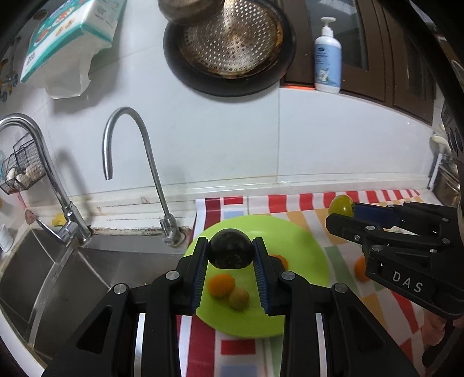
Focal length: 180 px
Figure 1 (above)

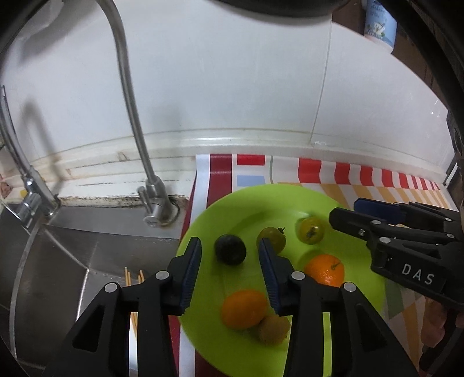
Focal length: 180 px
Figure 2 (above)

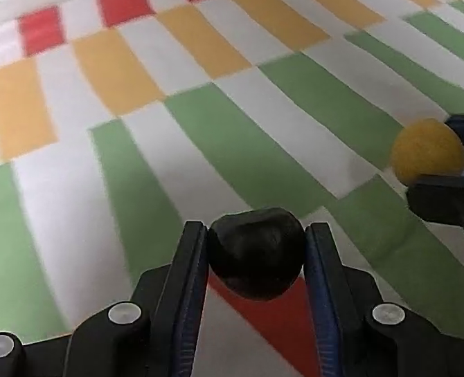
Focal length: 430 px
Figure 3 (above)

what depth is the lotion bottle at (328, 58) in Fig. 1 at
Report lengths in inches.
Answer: It's 9.2 inches away.
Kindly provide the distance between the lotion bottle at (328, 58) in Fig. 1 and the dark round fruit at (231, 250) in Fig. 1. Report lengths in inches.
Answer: ~15.3 inches
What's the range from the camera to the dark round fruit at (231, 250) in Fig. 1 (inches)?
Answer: It's about 4.1 inches away.
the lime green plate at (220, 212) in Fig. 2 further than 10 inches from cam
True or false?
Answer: False
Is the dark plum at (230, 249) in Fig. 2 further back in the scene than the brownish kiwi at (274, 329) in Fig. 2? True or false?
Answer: True
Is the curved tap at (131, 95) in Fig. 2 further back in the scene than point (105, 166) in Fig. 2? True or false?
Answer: False
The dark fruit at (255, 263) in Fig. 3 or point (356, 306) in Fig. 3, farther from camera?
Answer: My answer is the dark fruit at (255, 263) in Fig. 3.
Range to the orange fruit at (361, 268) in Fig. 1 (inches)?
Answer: Depth: 7.8 inches.
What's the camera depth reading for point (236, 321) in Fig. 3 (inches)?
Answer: Roughly 6.6 inches.
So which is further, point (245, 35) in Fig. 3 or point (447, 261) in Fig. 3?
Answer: My answer is point (245, 35) in Fig. 3.
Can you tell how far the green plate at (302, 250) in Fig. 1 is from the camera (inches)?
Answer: Maybe 10.4 inches.
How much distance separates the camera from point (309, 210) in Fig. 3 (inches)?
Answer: It's 8.0 inches away.
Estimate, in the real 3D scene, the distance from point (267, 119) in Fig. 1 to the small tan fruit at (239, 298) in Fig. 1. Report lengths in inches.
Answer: roughly 11.9 inches
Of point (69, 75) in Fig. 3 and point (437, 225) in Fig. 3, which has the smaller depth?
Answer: Point (437, 225) in Fig. 3 is in front.
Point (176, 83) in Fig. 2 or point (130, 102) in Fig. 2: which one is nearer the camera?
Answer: Going with point (130, 102) in Fig. 2.
